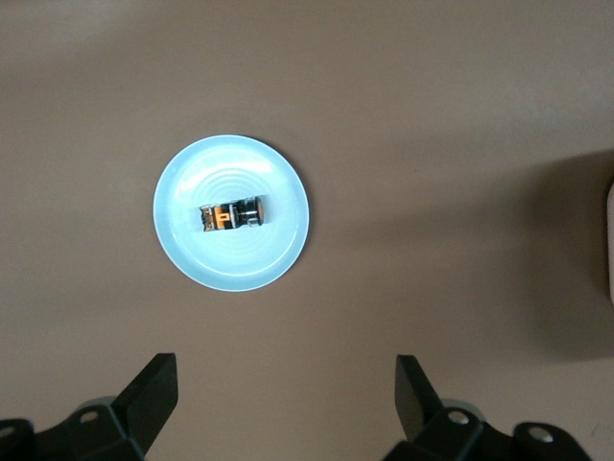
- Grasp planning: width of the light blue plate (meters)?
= 0.184
